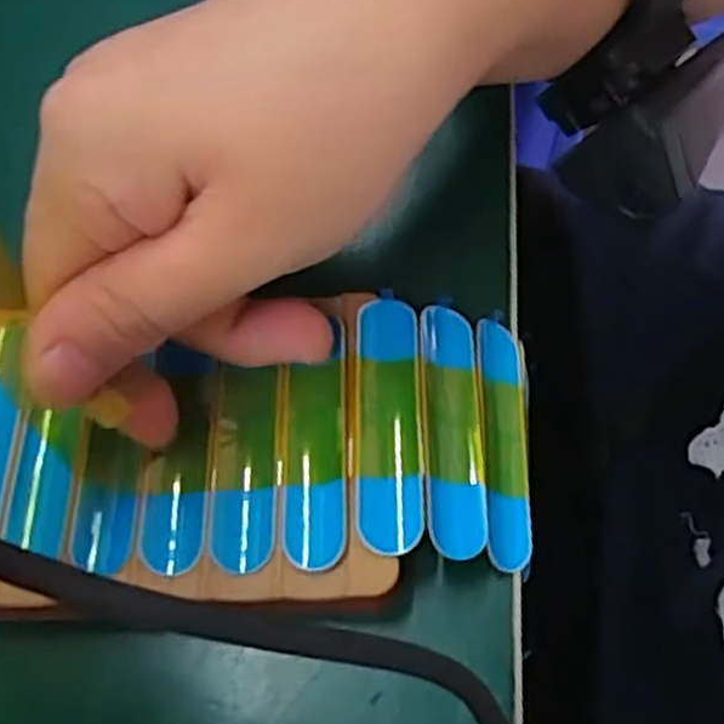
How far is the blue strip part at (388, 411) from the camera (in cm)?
20.4
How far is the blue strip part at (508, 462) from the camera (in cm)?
21.3
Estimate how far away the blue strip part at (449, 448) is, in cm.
20.7
